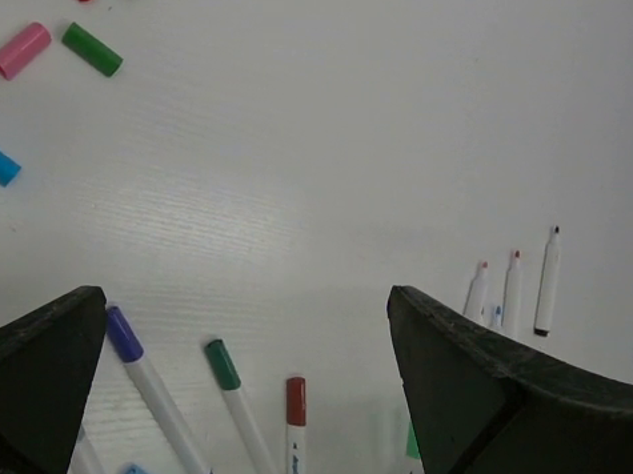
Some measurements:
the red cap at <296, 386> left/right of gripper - right
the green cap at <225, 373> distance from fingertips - 17.8 centimetres
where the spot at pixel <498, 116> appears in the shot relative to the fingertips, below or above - above
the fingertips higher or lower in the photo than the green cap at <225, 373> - higher
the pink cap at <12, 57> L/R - left
